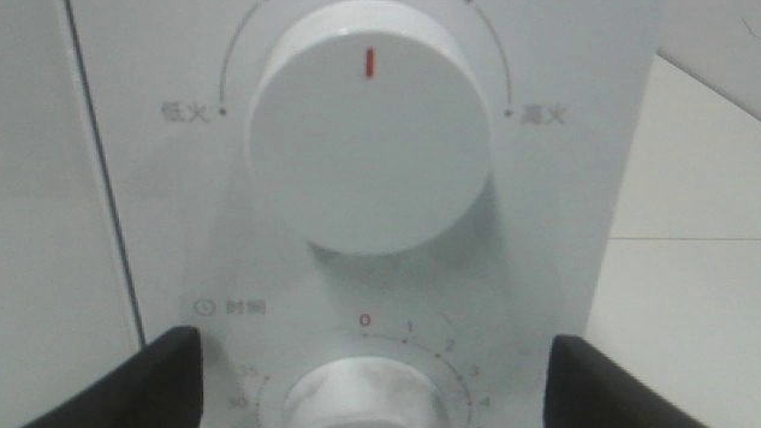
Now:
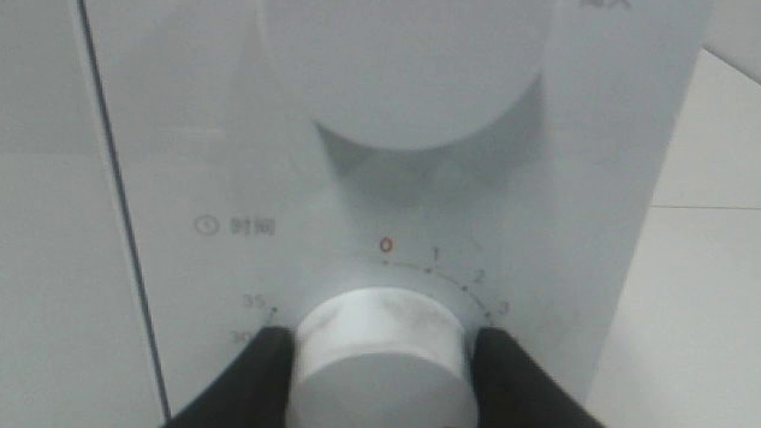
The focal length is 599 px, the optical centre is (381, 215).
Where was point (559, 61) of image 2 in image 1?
[507, 167]
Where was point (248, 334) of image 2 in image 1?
[243, 400]
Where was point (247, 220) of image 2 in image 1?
[240, 302]
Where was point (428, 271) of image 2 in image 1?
[404, 341]
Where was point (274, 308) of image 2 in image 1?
[267, 376]
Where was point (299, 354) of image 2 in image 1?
[290, 419]
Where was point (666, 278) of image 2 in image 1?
[653, 311]
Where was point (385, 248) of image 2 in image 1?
[364, 322]
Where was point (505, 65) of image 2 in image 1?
[453, 186]
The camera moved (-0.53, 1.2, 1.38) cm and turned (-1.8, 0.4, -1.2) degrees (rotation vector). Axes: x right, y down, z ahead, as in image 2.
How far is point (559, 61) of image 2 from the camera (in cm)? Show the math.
In image 1: (507, 167)
Lens distortion: small
Without the rotation = (507, 167) rotated by (1.8, -0.4, 1.2) degrees = (504, 151)
Parallax in y = 151 − 61 = 90 px
Pixels from centre = 151 − 215 = -64 px
Depth = (focal length × move down − pixels from centre × move ahead) / parallax = (599 × 1.2 − (-64) × 1.38) / 90 = (718.8 − (-88.32)) / 90 = 807.12 / 90 = 9.0 cm
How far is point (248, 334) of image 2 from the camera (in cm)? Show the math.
In image 1: (243, 400)
Lens distortion: small
Without the rotation = (243, 400) rotated by (1.8, -0.4, 1.2) degrees = (236, 377)
Parallax in y = 377 − 334 = 43 px
Pixels from centre = 377 − 215 = 162 px
Depth = (focal length × move down − pixels from centre × move ahead) / parallax = (599 × 1.2 − 162 × 1.38) / 43 = (718.8 − 223.56) / 43 = 495.24 / 43 = 11.5 cm
